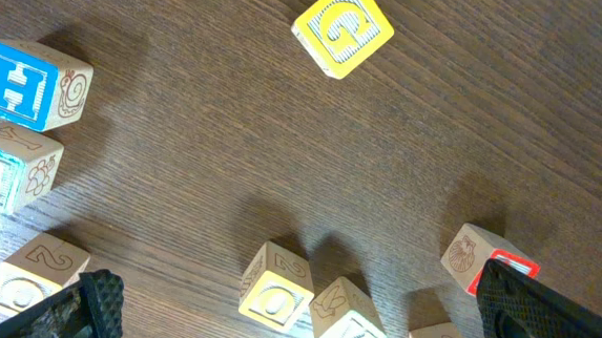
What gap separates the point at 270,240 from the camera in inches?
7.90

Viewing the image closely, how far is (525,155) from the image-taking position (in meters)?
0.197

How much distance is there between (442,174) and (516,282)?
0.126m

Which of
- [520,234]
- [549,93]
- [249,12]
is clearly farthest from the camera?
[520,234]

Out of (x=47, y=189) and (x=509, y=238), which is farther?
(x=509, y=238)

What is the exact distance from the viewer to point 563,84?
0.612ft

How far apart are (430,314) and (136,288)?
188mm

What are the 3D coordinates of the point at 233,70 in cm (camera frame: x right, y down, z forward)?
(-3.4, -4.9, 17.0)

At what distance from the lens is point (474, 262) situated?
0.187 m

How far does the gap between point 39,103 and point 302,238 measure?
14.5 centimetres

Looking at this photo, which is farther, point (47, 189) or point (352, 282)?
point (352, 282)

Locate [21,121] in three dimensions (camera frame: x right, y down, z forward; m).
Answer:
(-0.119, -0.020, 0.140)

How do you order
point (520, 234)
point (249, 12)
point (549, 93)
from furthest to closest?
point (520, 234), point (549, 93), point (249, 12)

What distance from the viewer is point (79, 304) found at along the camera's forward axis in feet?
0.242

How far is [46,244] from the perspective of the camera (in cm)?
18.2

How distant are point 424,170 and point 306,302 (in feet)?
0.321

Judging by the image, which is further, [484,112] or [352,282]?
[352,282]

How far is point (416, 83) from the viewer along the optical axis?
0.179 meters

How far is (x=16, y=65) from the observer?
0.437 ft

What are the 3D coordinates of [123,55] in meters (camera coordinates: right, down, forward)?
(-0.087, -0.056, 0.164)

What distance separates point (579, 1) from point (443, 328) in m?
0.201

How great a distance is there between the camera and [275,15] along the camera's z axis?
0.164 metres

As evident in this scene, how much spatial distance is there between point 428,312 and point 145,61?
0.226 metres
